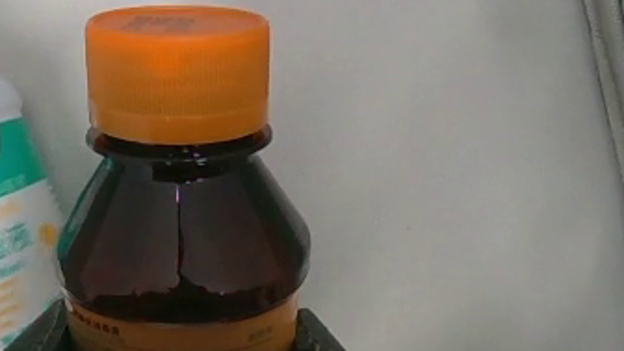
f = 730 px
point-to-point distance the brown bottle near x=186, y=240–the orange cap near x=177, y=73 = 2.4 centimeters
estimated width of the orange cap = 2.6 centimeters
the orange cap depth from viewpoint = 9.9 centimeters
